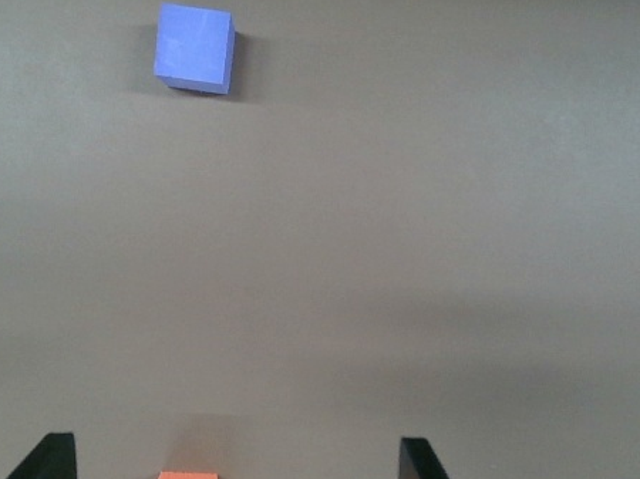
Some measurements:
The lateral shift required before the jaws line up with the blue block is 6 cm left.
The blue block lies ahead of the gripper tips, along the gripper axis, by 33 cm.
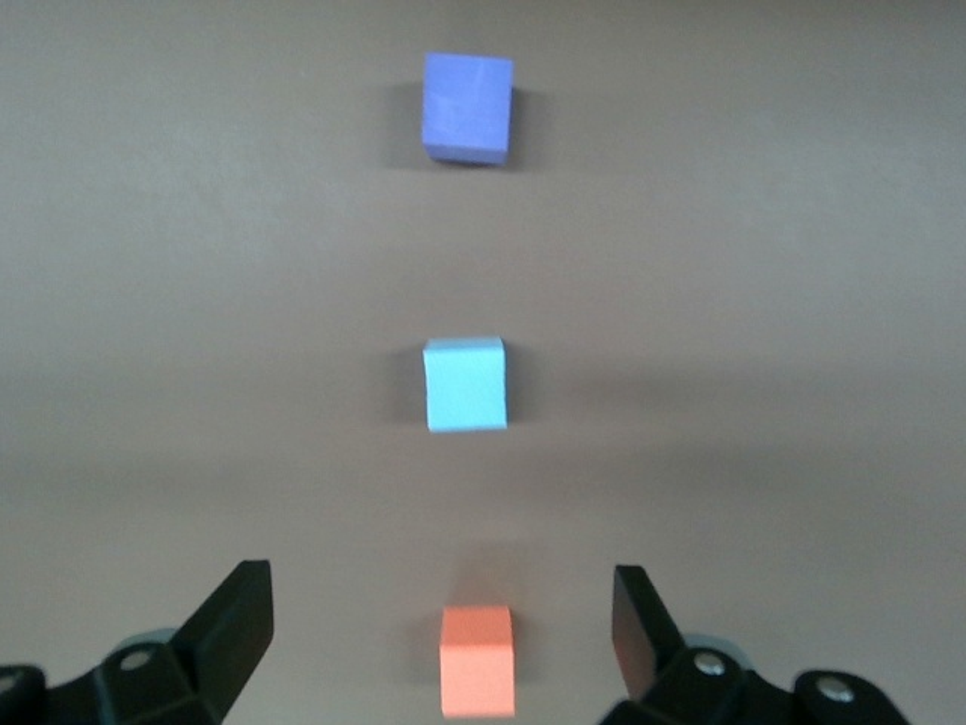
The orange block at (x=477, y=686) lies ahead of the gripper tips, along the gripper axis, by 30 cm.
